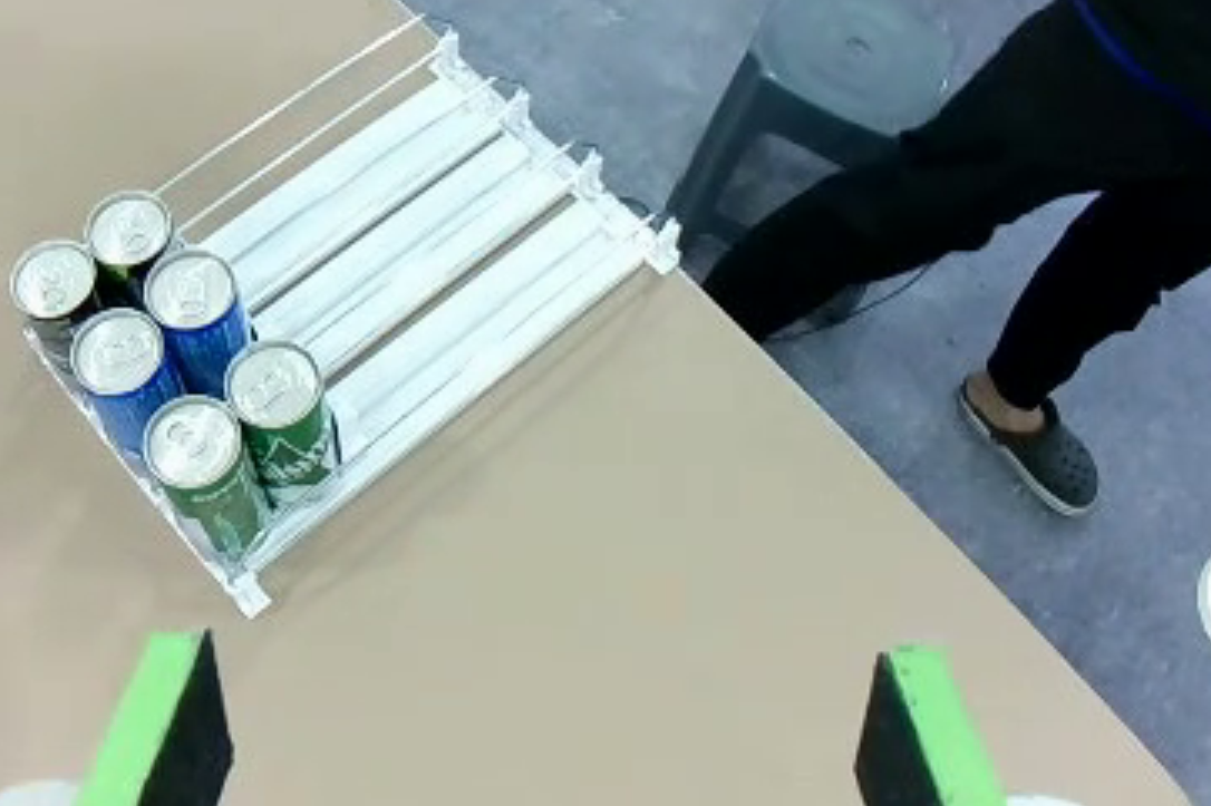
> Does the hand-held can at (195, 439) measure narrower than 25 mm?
no
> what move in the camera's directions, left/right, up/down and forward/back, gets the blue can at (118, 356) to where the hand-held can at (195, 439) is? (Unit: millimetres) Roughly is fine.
right 48 mm, down 43 mm and back 19 mm
